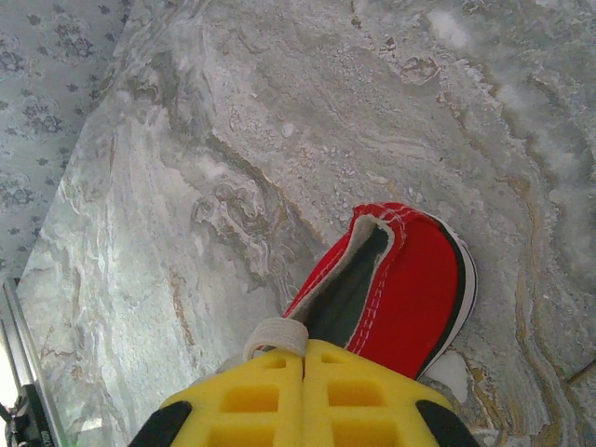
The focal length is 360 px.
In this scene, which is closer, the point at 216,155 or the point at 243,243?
the point at 243,243

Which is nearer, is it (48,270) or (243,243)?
(243,243)

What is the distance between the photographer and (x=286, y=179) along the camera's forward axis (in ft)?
0.816

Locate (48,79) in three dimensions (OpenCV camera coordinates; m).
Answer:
(-0.340, -0.196, 0.489)

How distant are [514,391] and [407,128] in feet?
0.450

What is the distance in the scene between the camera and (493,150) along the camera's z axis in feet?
0.567

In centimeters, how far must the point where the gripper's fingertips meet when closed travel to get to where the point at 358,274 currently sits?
5.0

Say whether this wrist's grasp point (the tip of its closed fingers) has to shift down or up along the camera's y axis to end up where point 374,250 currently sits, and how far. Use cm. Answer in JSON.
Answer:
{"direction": "up", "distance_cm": 2.6}

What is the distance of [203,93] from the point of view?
1.082 ft

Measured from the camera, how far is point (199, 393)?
0.067 meters

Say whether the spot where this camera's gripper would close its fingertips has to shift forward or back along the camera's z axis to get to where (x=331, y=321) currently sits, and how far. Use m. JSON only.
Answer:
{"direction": "forward", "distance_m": 0.048}

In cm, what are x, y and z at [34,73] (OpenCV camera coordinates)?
(-35.0, -20.0, 47.7)

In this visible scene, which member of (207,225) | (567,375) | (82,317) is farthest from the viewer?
(82,317)

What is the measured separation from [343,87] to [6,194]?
0.530 metres

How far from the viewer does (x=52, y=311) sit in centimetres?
43.5

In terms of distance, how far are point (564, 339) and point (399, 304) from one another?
0.071 metres

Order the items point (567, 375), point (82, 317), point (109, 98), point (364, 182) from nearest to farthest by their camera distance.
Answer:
1. point (567, 375)
2. point (364, 182)
3. point (82, 317)
4. point (109, 98)

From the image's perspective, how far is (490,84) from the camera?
0.179 m

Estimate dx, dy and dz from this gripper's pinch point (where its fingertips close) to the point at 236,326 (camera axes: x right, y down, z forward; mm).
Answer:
(-45, 35, 157)

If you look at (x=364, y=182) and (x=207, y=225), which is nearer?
(x=364, y=182)

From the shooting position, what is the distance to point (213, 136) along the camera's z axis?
0.308 meters

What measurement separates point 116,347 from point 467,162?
1.087 feet

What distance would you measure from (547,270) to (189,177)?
267 millimetres

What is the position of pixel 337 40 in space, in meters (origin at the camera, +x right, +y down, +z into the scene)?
(0.026, -0.124, 0.245)

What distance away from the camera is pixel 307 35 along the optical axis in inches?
10.37

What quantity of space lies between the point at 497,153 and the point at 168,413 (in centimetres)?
17.3

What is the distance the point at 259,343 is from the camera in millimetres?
90
